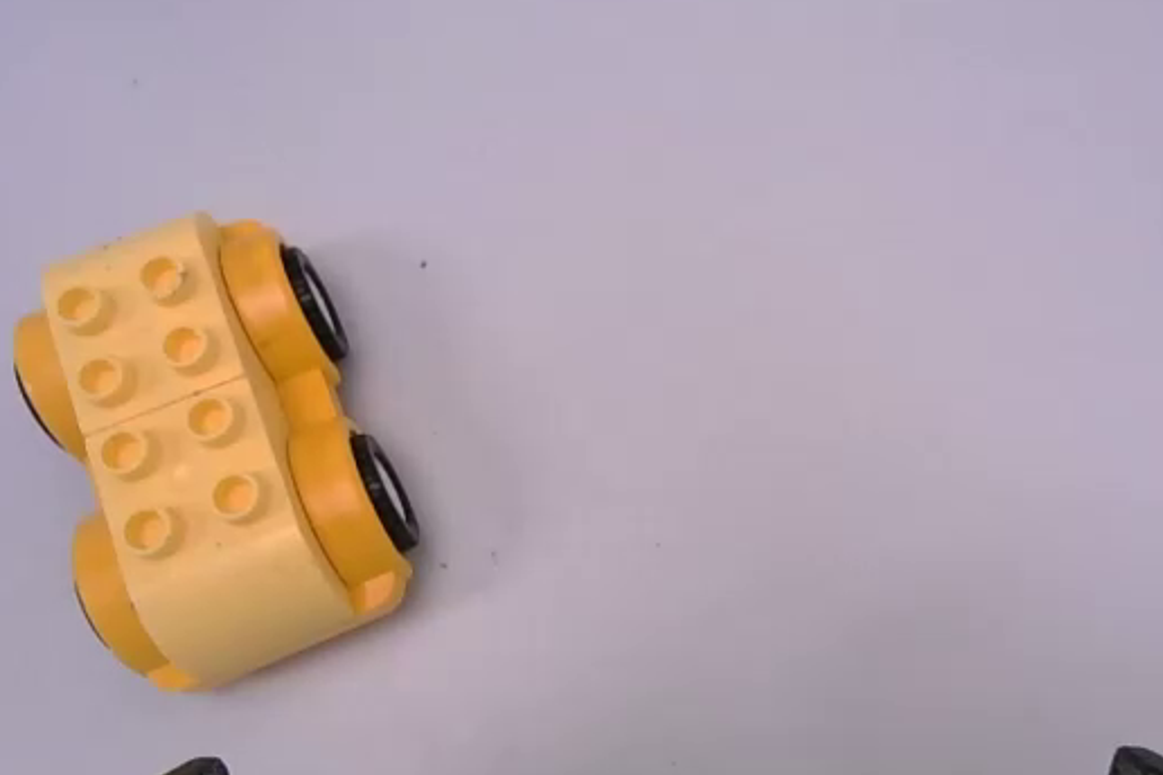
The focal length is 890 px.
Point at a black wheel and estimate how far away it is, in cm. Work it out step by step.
Pixel: (309, 289)
Opposite edges: (287, 245), (342, 356)
Apparent size = √((342 - 287)² + (356 - 245)²) = 124 px
Real size ≈ 2.6 cm
Depth = focal length × real size / apparent size = 890 × 2.6 / 124 = 18.7 cm
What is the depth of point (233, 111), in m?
0.225
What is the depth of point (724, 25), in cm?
23.7
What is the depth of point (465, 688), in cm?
18.7
